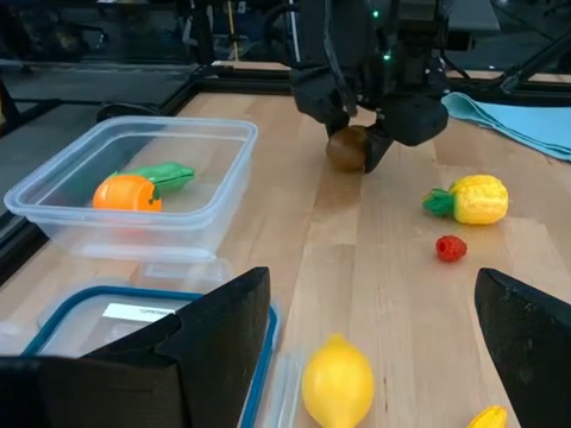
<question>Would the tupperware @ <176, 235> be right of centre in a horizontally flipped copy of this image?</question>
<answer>yes</answer>
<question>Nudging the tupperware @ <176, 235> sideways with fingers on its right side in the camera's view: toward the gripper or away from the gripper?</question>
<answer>away from the gripper</answer>
